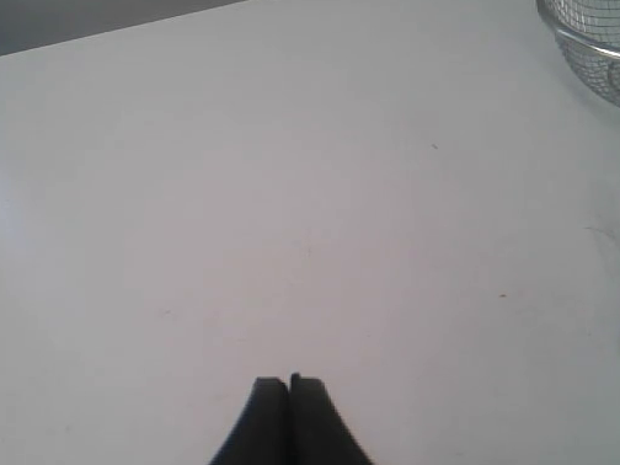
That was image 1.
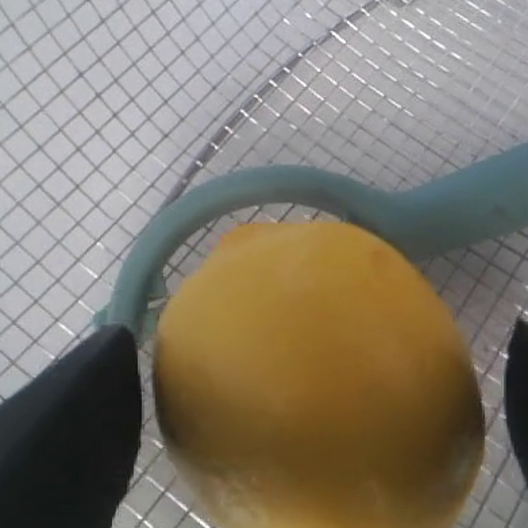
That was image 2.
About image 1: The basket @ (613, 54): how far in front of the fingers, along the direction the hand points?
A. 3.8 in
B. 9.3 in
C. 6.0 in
B
